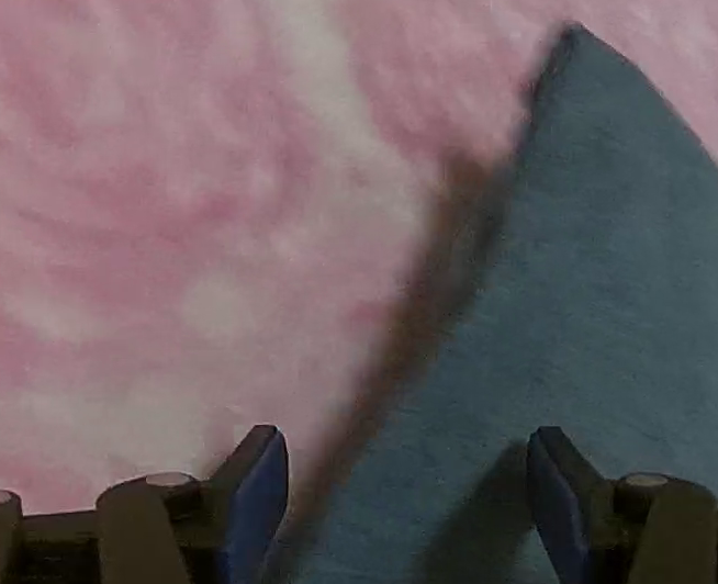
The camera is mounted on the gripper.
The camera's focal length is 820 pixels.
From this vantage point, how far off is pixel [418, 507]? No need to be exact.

15 cm

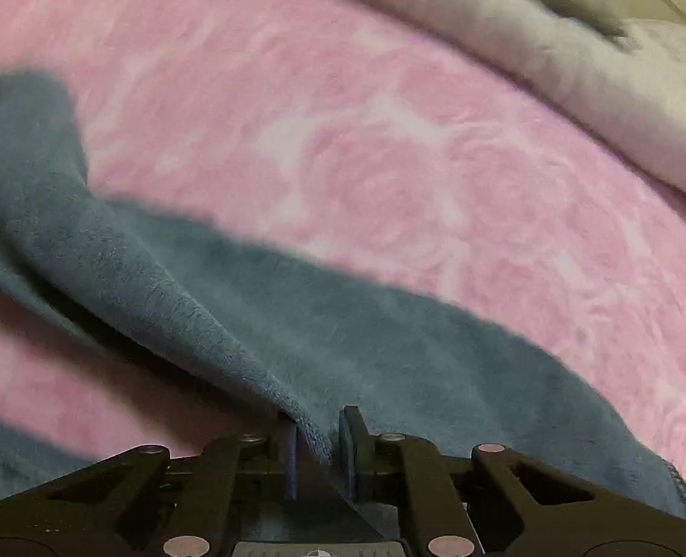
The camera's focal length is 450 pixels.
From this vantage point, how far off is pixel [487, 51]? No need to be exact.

48 cm

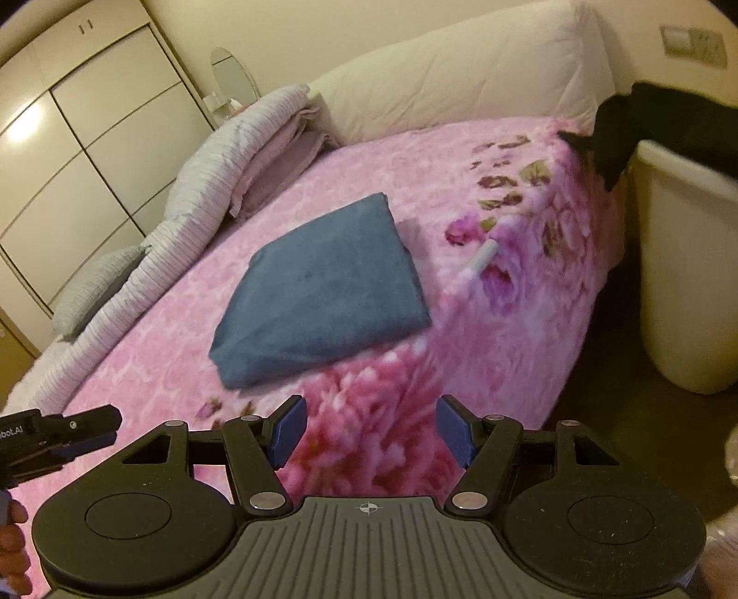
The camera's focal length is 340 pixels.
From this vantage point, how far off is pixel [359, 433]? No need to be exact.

29 cm

